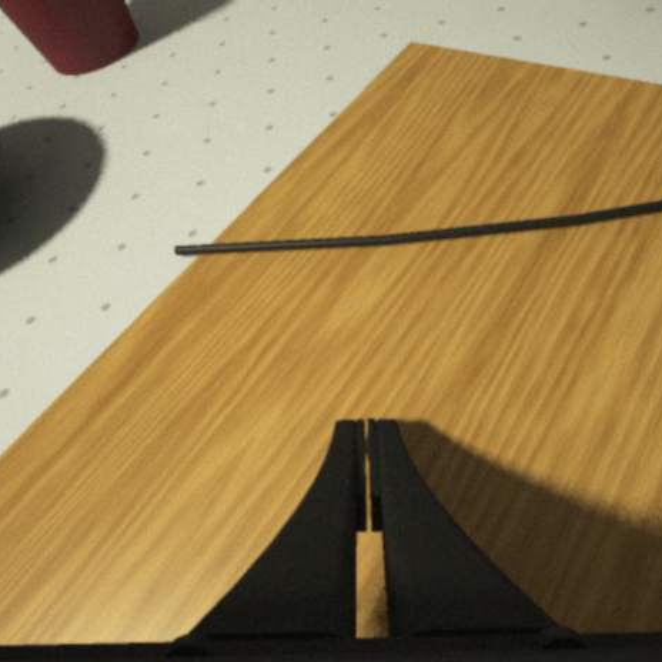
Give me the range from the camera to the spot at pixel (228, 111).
About 22.0 cm from the camera.
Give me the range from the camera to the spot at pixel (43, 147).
About 23.1 cm from the camera.
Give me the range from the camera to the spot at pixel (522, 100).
About 18.6 cm from the camera.
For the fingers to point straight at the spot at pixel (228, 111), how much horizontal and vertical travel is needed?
Go 6.6 cm left and 10.5 cm up.
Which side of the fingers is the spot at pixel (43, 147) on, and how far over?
About 16.5 cm left, I think.
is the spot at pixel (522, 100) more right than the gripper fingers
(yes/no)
yes
